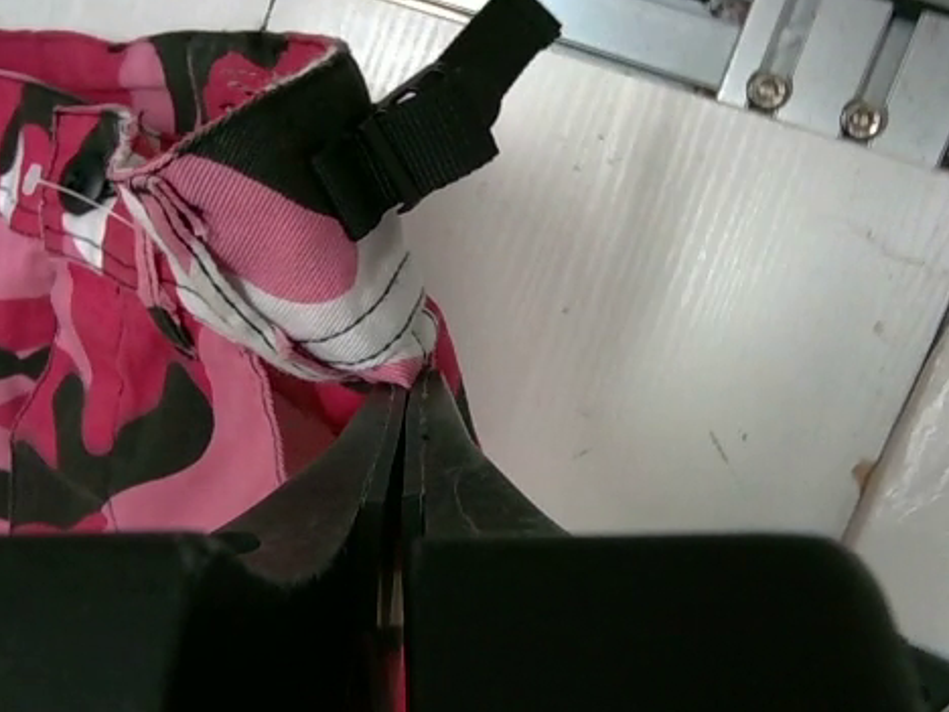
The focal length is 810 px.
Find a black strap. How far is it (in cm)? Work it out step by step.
Location: (426, 136)
Opposite edges: (410, 80), (484, 163)
Size in the image = sqrt((484 - 410)^2 + (163 - 80)^2) = 111 px
Physical size ≈ 1.8 cm
Depth = focal length * physical size / size in the image = 810 * 1.8 / 111 = 13.1 cm
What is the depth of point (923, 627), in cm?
23.4
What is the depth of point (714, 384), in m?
0.248
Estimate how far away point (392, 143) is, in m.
0.124
